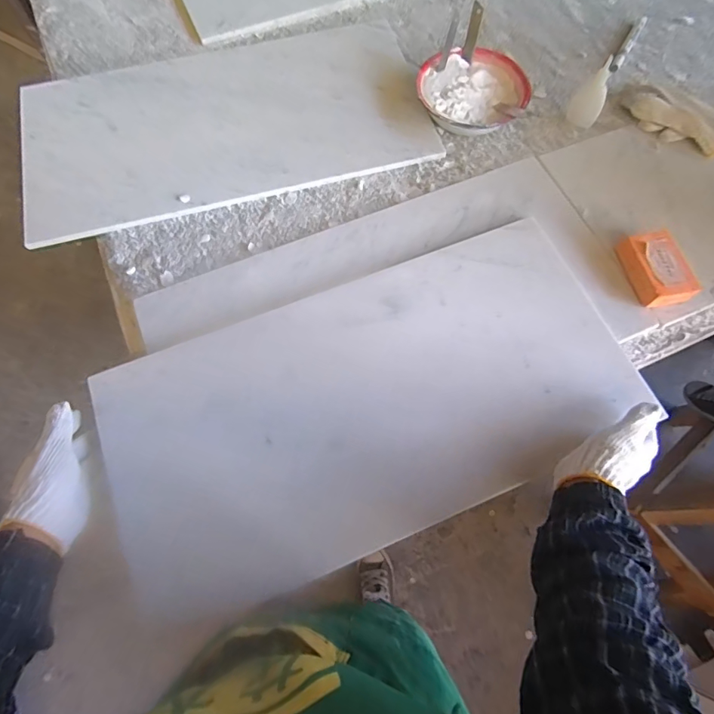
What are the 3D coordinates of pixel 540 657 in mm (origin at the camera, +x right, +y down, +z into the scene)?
(133, 218, 319)

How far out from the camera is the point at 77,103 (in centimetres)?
67.4

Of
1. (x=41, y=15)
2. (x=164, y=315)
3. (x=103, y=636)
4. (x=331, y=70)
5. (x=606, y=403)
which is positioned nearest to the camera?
(x=606, y=403)

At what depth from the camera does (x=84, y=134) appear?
65.5cm

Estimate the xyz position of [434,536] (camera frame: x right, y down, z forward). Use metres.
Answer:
(0.212, 0.492, 1.206)

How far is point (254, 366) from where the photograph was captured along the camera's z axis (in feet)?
1.702

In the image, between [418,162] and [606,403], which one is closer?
[606,403]

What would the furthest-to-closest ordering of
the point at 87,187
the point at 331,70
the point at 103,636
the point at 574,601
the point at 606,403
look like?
the point at 103,636 > the point at 331,70 > the point at 87,187 > the point at 606,403 > the point at 574,601

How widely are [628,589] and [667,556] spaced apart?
34.37 inches

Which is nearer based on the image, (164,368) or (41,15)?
(164,368)

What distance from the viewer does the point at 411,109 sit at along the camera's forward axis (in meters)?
0.677

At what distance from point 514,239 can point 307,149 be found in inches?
13.06

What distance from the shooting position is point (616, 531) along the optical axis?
383mm

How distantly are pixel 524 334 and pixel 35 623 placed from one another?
0.545 metres

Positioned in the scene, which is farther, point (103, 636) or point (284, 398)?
point (103, 636)

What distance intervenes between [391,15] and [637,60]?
1.369 feet

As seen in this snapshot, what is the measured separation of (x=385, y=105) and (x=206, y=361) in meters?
0.479

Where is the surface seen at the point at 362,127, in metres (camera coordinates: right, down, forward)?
(0.008, -0.349, 0.671)

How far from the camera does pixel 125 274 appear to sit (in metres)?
0.592

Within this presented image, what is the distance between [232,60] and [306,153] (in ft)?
0.749

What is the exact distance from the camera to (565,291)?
563mm

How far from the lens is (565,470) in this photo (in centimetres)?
45.6

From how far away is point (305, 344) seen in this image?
52.6 cm
